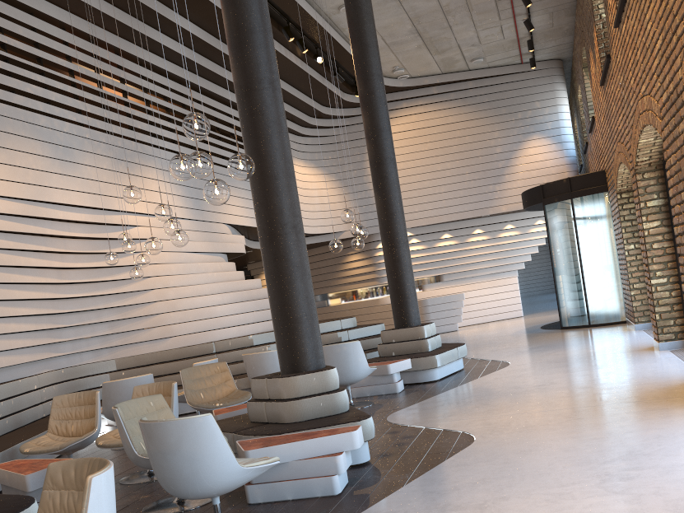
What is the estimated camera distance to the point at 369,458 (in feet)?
17.4

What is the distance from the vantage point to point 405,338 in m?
9.84

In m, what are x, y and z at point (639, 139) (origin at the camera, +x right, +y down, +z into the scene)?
(3.33, -1.30, 8.24)

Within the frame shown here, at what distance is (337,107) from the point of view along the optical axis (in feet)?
58.4

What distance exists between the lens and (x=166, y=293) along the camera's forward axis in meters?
10.6

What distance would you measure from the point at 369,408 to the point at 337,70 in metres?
9.51

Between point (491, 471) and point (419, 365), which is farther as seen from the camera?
point (419, 365)

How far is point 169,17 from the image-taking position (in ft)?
35.5

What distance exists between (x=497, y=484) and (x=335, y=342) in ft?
24.2

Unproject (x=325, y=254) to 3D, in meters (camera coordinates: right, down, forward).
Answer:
(-0.44, -0.05, 19.67)

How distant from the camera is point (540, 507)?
12.1 feet

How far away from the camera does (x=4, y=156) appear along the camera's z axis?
8007mm

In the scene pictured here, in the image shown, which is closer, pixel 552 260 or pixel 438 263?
pixel 552 260

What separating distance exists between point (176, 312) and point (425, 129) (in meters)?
9.54

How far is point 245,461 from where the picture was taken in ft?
14.0

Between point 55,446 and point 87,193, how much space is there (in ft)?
13.3

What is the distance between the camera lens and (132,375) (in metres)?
10.2

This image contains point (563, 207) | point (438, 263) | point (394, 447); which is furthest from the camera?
point (438, 263)

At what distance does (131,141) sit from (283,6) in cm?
340

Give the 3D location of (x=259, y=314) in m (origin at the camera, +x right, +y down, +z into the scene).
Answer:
(-1.31, 0.93, 11.55)

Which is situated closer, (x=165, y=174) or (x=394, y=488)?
(x=394, y=488)

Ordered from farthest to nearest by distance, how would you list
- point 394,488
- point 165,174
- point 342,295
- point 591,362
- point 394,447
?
1. point 342,295
2. point 165,174
3. point 591,362
4. point 394,447
5. point 394,488

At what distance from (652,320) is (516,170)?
924cm
